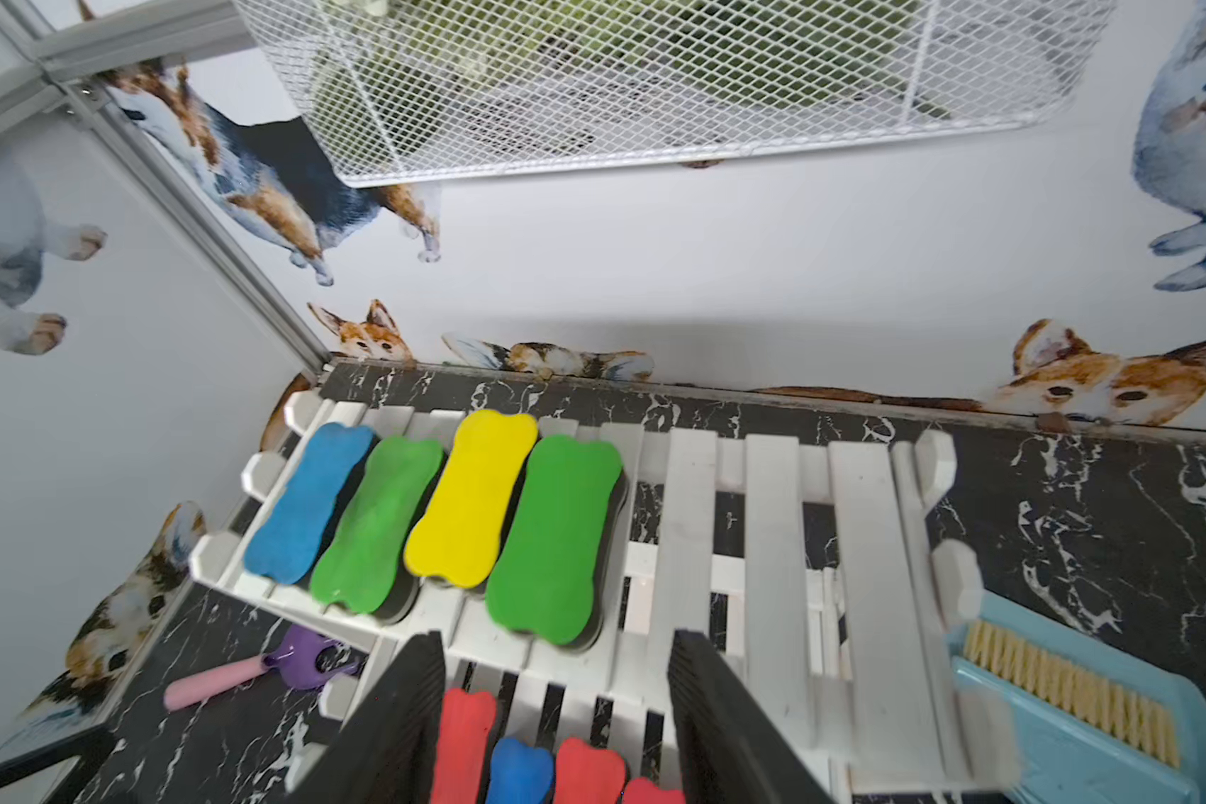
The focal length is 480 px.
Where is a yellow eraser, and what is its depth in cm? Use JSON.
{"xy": [469, 500], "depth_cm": 19.3}
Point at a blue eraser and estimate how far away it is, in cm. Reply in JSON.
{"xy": [310, 502], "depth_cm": 21.3}
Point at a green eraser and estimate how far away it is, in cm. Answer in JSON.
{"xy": [376, 524], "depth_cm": 19.7}
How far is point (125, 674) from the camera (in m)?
0.552
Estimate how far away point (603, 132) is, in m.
0.260
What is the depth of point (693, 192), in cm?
41.0
